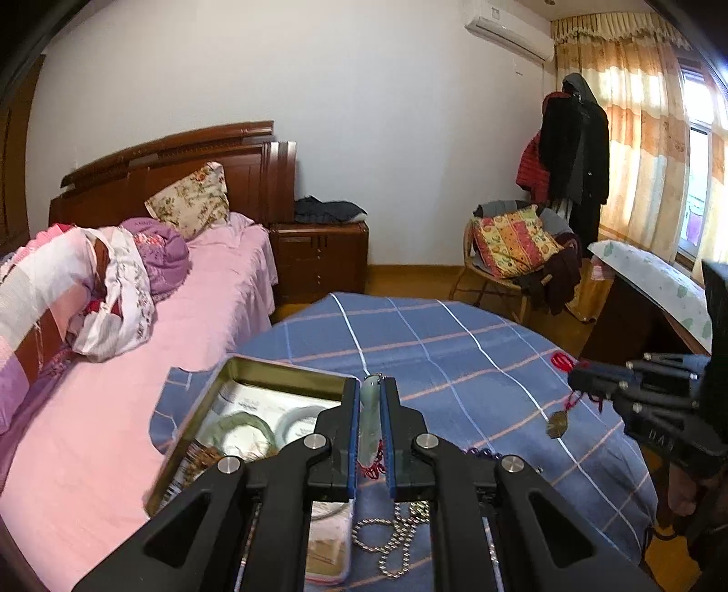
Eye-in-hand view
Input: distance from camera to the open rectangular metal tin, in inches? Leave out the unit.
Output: 11.2
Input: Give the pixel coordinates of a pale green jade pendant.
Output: [371, 421]
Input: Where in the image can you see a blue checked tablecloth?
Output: [455, 346]
